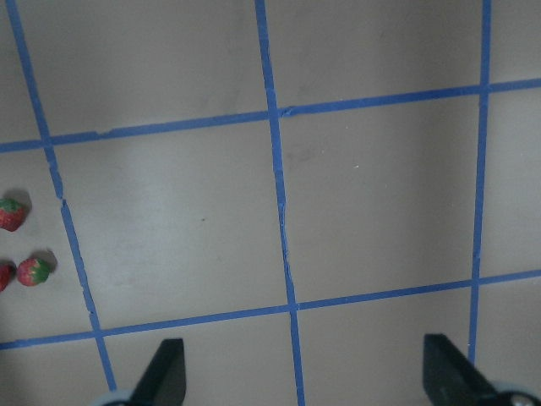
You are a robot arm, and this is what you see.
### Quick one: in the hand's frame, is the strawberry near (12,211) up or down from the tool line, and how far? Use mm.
up by 25 millimeters

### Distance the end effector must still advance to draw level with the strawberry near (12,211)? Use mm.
252 millimeters

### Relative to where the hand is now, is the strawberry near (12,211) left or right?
left

